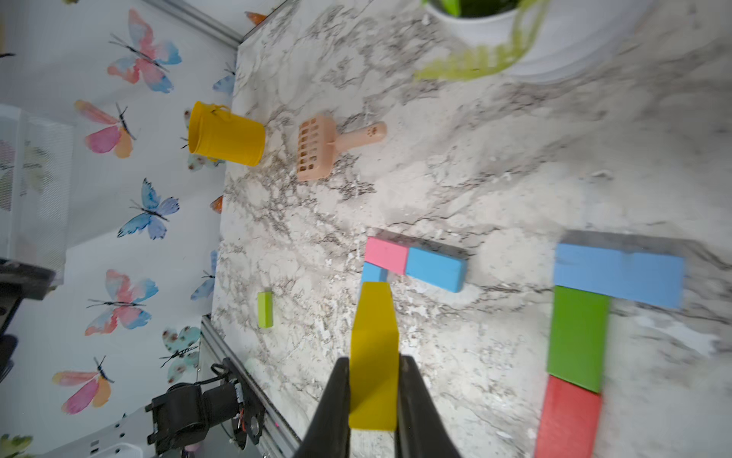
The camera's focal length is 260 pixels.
Of the two, the surface at (292,188) and the scoop located at (336,145), the farther is the surface at (292,188).
Of the two, the surface at (505,163) and the surface at (230,27), the farther is the surface at (230,27).
Of the two, the surface at (156,54) and the surface at (276,286), the farther is the surface at (156,54).
Going straight from the scoop located at (336,145) to the surface at (505,163) covers two hundred twenty-seven millimetres.
Looking through the camera, the surface at (87,394) is about five hundred ninety-two millimetres away.
The camera depth at the surface at (136,242) is six hundred twenty-three millimetres.
